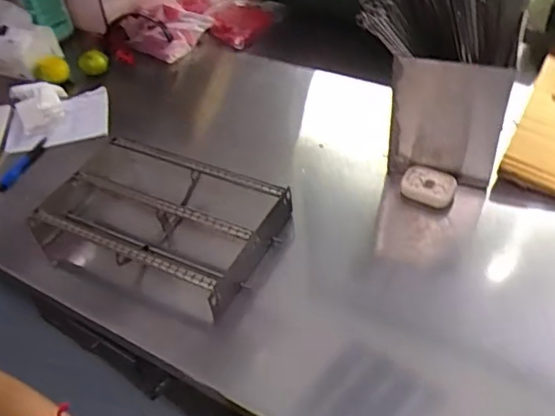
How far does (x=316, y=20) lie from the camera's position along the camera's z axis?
100.6 centimetres

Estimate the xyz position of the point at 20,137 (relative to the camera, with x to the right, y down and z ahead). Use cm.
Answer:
(-46.7, -12.8, 102.5)

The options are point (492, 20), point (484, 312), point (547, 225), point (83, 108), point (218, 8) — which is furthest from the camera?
point (484, 312)

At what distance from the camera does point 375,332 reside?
1.737m

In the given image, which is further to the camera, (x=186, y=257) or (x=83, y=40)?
(x=83, y=40)

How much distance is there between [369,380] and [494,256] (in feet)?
1.903

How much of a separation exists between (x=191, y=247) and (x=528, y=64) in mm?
668

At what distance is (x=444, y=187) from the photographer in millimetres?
796

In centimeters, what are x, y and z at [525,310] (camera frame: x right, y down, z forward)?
(66.8, 27.7, 152.5)

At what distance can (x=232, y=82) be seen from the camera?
118.7 cm

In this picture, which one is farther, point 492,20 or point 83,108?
point 83,108

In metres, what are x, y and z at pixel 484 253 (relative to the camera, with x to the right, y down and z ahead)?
(0.558, 0.123, 1.521)

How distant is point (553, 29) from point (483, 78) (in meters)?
0.340

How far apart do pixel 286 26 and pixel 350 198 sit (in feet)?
1.264

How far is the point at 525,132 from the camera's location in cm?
86.6

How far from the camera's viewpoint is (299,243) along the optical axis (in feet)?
3.510

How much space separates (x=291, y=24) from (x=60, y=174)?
1.676 feet

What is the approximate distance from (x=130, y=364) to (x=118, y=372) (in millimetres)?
36

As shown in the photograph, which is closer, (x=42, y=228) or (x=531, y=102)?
(x=42, y=228)

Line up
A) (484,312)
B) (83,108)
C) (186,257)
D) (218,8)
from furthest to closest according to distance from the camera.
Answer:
(484,312) → (218,8) → (83,108) → (186,257)

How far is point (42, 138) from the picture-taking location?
1.015 m

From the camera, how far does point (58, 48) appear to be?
3.825 ft

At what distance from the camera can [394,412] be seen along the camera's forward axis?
1142 millimetres
